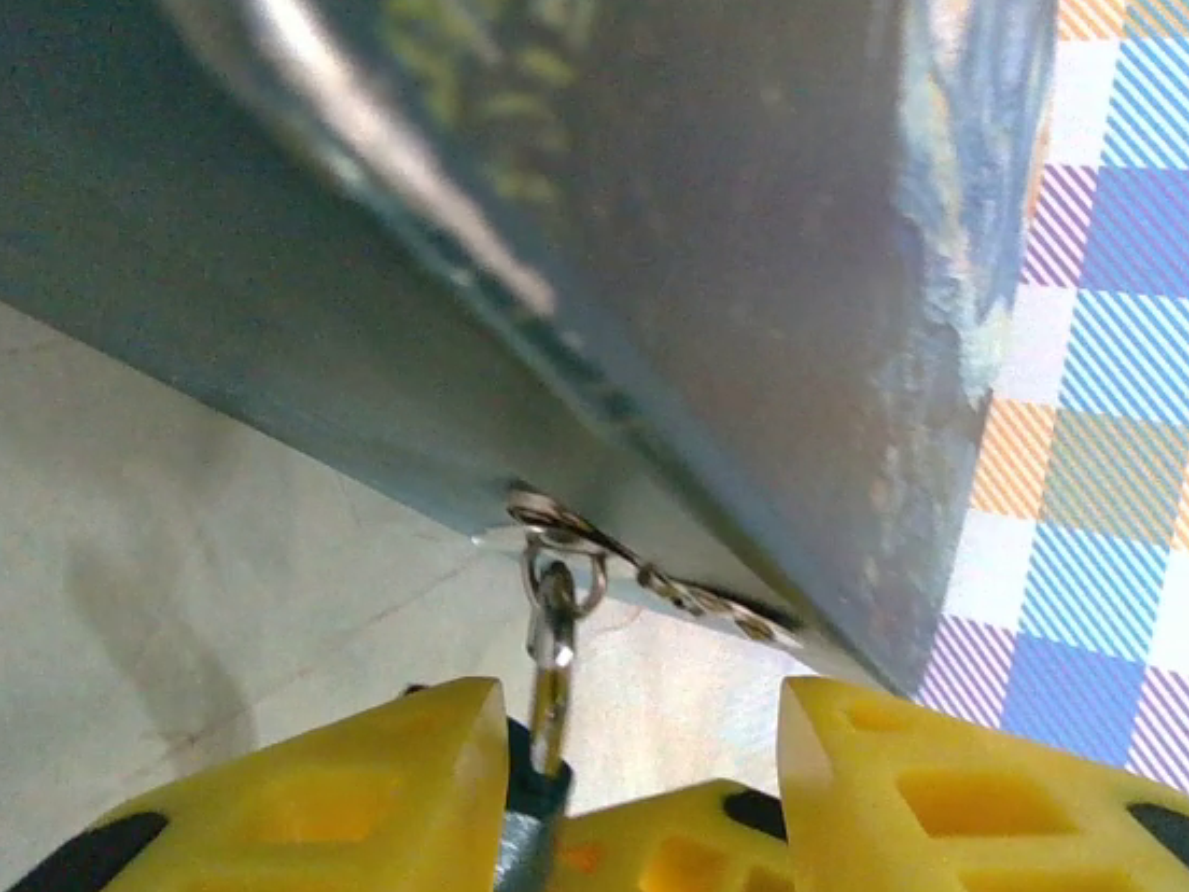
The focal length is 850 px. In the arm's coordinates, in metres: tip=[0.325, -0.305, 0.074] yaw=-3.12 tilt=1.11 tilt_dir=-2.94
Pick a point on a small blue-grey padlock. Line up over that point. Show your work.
Small blue-grey padlock: at (524, 830)
Spot straight below the gripper: (289, 606)
Error right in the picture ~ -0.001 m
Error up in the picture ~ -0.020 m
Picture right, in the arm's axes = (cos(yaw), sin(yaw)) = (cos(-3.12), sin(-3.12)) = (-1.000, -0.022)
Picture up, in the arm's axes = (-sin(yaw), cos(yaw)) = (0.022, -1.000)
Move = error right * picture right + error up * picture up = -0.001 * (-1.000, -0.022) + (-0.020) * (0.022, -1.000) = (0.001, 0.020) m
Target = tip + move = (0.325, -0.305) + (0.001, 0.020) = (0.326, -0.285) m
Distance to move = sqrt(0.001**2 + 0.020**2) = 0.02002 m
Already lined up (within 0.02 m)? 0.02002 >= 0.02, so no
